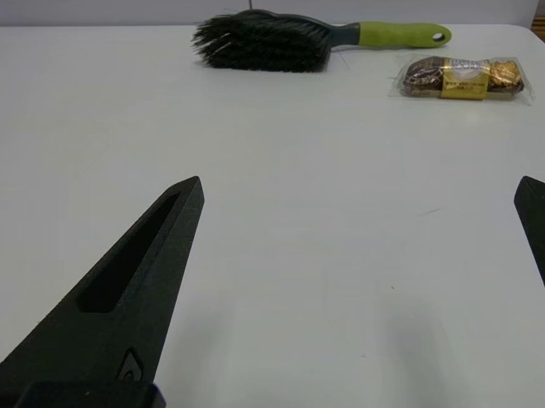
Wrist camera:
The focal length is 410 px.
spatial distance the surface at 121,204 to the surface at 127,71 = 24.4cm
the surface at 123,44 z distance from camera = 55.6cm
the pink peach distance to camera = no pink peach visible
